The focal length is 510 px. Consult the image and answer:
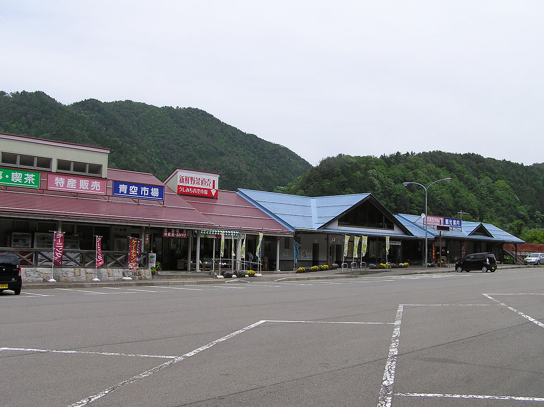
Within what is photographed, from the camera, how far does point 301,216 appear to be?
128ft

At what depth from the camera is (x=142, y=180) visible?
33000mm

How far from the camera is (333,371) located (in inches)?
275

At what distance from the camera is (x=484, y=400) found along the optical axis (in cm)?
582

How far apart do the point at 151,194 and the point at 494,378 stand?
24.9 metres

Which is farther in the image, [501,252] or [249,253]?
[501,252]

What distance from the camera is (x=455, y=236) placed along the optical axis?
50.5 metres

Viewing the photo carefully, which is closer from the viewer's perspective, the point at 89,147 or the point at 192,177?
the point at 89,147

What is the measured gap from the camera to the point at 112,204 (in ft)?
91.1

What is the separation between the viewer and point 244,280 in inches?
1088

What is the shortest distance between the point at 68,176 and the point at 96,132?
46957 mm

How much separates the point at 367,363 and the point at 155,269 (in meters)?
21.3

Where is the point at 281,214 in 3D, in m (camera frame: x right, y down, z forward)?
(0.70, 0.83, 37.78)

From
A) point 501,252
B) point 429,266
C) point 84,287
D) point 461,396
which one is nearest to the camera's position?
point 461,396

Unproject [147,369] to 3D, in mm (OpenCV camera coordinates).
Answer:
(-1690, 2254, 6957)

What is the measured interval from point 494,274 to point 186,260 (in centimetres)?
2202

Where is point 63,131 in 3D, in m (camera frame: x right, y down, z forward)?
(-25.70, -8.86, 63.19)

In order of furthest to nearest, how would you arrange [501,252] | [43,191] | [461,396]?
1. [501,252]
2. [43,191]
3. [461,396]

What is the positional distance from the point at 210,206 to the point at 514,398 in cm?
2996

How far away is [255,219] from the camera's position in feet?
117

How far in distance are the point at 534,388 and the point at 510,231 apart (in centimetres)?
7672

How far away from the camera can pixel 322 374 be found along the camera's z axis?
6.77 m
